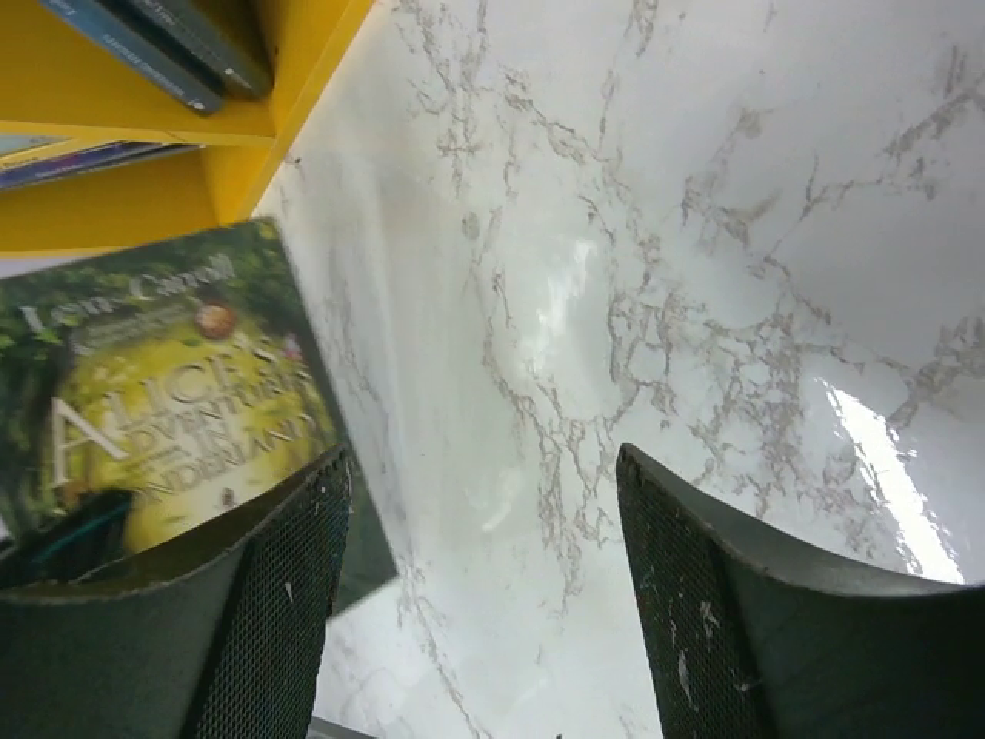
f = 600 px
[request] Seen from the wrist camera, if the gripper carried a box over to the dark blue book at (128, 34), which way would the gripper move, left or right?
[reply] left
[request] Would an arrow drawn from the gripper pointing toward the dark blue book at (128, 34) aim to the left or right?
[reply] left
